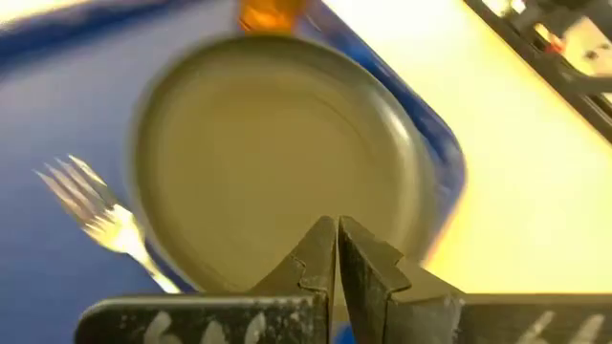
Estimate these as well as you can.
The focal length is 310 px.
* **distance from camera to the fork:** 22.4 cm.
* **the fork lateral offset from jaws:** 15.7 cm to the left.
